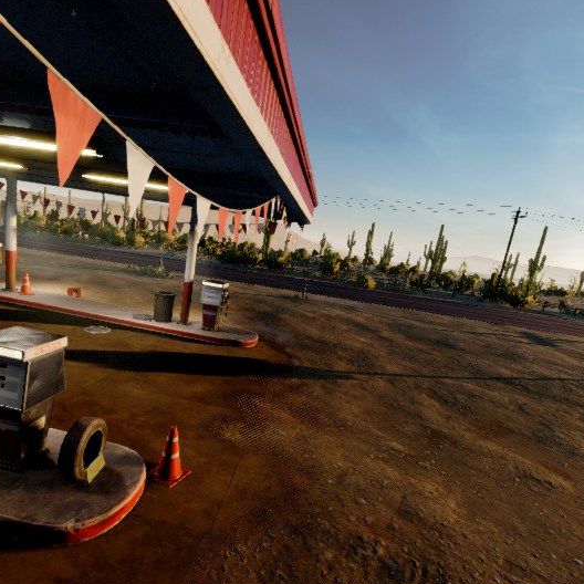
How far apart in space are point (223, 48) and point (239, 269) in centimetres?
2872

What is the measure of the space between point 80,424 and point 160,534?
4.90 feet

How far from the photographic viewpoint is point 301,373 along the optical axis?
9172 mm

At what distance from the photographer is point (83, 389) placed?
630cm

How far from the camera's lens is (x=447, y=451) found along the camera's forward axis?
6383 millimetres

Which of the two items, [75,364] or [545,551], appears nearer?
[545,551]

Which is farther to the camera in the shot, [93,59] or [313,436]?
[313,436]

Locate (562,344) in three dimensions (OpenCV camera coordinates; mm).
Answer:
(12870, 2596, 17493)

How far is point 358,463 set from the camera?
5.53 metres

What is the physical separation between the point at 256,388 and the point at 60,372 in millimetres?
4317

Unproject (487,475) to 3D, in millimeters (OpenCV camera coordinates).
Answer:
(3210, 3047, 5843)

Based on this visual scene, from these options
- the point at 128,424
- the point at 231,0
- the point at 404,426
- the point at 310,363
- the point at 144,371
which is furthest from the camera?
the point at 310,363

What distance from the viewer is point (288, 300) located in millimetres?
18408

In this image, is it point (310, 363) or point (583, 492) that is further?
point (310, 363)

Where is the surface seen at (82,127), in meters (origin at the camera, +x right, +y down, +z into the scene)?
(-0.87, -0.67, 1.47)

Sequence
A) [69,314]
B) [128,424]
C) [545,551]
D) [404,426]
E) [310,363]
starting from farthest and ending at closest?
[69,314] → [310,363] → [404,426] → [128,424] → [545,551]

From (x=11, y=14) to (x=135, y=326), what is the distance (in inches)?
373

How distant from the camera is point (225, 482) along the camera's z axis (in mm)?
4548

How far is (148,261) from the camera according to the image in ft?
84.4

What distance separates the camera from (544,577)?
3.96 metres

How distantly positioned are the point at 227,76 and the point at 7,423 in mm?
4224

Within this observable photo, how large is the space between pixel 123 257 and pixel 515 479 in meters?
26.7

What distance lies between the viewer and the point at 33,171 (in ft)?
36.1
